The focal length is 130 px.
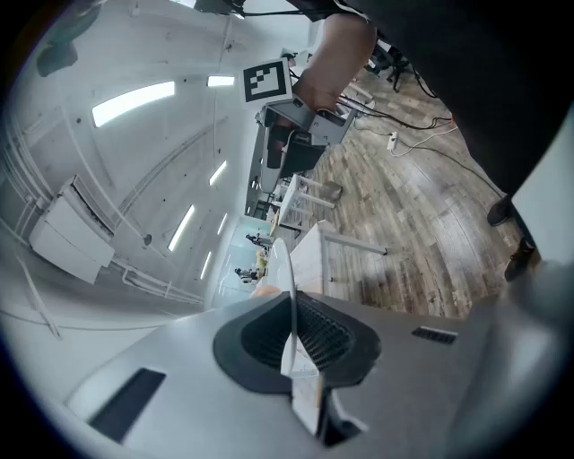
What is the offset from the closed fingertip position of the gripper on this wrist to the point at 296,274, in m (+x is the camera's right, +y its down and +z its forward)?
(0.046, 0.301, 0.878)

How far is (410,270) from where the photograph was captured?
79.0 centimetres

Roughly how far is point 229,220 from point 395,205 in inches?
227.64

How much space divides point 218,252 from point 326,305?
19.573ft

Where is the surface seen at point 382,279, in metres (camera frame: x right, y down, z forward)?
(0.813, 0.449, 1.006)

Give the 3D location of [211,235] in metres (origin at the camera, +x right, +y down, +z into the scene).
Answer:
(-3.278, 0.313, 5.236)

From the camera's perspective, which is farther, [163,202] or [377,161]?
[163,202]

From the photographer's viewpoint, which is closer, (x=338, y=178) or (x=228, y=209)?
(x=338, y=178)

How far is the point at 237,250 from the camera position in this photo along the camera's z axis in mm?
5312

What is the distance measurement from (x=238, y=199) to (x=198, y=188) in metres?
1.79

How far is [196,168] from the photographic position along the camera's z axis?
342.7 cm

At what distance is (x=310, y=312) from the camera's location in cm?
8.4

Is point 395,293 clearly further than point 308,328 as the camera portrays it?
Yes

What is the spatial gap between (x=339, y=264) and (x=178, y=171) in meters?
4.06

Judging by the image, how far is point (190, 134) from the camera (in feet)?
8.09

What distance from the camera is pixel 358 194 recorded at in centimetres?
163.2

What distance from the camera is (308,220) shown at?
3163 mm

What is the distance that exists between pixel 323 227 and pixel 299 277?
391mm

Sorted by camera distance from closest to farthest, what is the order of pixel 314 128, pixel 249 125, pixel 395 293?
pixel 314 128 < pixel 395 293 < pixel 249 125

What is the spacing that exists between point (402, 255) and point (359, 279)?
0.52 meters

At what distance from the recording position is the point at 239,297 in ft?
16.08

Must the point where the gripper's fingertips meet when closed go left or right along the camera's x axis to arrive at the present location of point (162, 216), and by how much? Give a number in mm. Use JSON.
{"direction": "left", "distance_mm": 3092}

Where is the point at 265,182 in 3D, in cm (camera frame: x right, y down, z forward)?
(-3.9, -7.4, 21.2)

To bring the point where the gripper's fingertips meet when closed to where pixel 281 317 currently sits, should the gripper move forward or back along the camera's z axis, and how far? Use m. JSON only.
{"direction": "back", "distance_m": 0.022}

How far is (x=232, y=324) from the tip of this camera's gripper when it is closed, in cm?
6.3

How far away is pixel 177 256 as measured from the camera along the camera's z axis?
3.57 metres

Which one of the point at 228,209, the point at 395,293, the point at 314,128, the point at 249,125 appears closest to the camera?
the point at 314,128
